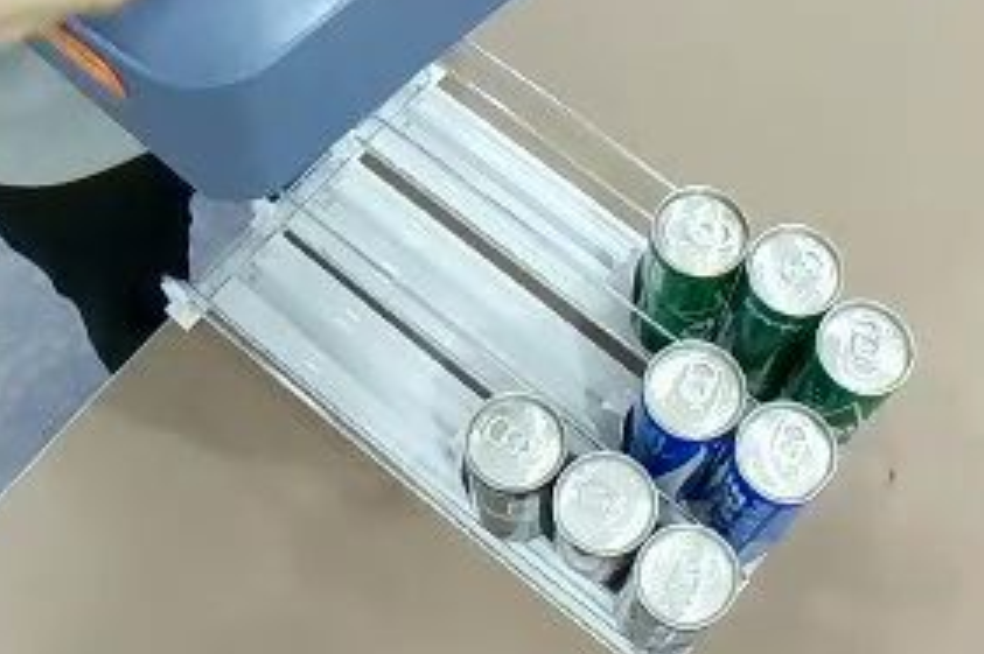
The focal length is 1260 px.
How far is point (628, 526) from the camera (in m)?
0.61
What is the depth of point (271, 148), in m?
0.50
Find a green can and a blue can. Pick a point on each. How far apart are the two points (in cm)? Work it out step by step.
Green can: pixel (698, 239), depth ≈ 64.0 cm
Blue can: pixel (768, 473), depth ≈ 59.8 cm
Offset across the image ≈ 12.1 cm
Depth offset = 64.0 - 59.8 = 4.2 cm
Total distance = √(offset across the image² + depth offset²) = √(12.1² + 4.2²) = 12.8 cm
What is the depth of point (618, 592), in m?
0.69
